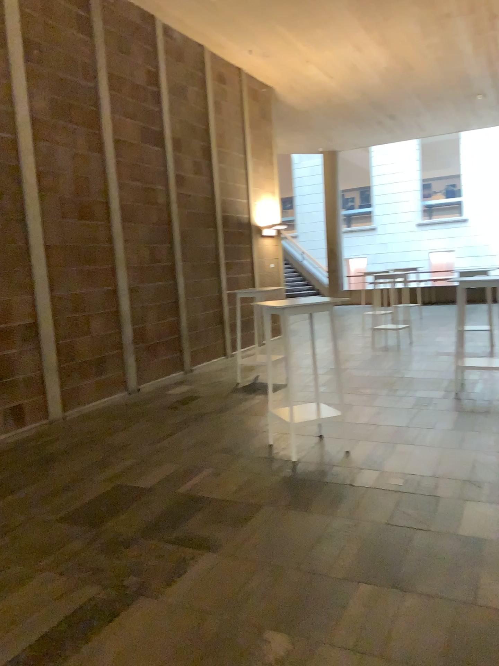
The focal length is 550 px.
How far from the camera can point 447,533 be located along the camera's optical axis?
2914 mm

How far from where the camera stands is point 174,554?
2885 millimetres

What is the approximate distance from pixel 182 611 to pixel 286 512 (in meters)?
1.02

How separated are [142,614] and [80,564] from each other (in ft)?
1.93

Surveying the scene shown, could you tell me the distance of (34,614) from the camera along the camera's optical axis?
2.44m

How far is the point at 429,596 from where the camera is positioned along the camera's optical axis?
7.85 feet

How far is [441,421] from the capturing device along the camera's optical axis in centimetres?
465

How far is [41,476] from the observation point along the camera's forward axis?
4.09 metres

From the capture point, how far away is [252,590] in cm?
251

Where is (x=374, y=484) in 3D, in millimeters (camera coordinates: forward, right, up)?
(3592, 805, -993)

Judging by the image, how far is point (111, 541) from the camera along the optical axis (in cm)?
306

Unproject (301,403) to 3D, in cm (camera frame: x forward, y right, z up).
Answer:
(462, 43, -60)

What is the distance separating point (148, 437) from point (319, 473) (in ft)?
5.76

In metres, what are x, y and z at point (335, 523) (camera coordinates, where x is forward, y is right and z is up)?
(3.11, 0.48, -1.08)

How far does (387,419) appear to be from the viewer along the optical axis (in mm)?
4789

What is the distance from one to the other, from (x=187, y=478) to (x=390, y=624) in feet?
6.43
